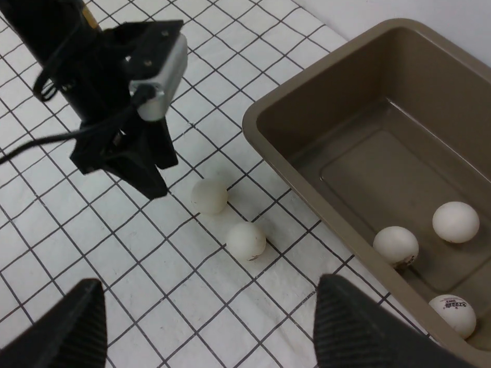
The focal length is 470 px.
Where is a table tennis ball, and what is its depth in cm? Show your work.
Pixel: (454, 218)
Opposite edges: (455, 201), (455, 242)
Size in pixels = 242 - 201 = 41 px
Real size ≈ 3.9 cm
Depth = focal length · real size / size in pixels = 470 · 3.9 / 41 = 44.7 cm
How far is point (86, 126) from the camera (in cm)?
37.3
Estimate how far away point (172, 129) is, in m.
0.584
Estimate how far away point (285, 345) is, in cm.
44.5
